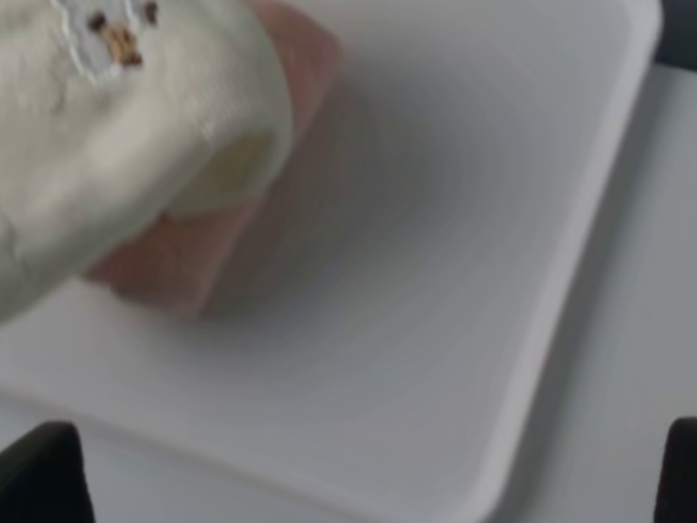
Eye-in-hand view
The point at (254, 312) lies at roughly 293 millimeters from the camera.
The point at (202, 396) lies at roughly 287 millimeters from the camera.
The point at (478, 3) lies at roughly 313 millimeters from the camera.
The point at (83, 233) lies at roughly 219 millimeters from the camera.
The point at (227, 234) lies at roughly 269 millimeters from the camera.
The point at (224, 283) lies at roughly 296 millimeters from the camera.
